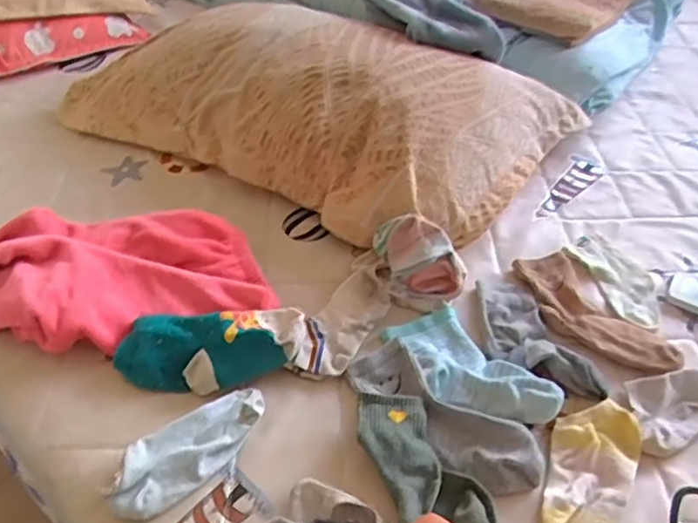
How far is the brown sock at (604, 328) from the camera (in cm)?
73.0
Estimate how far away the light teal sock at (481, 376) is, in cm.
66.1
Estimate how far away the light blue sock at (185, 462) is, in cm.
60.0
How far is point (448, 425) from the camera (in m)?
0.611
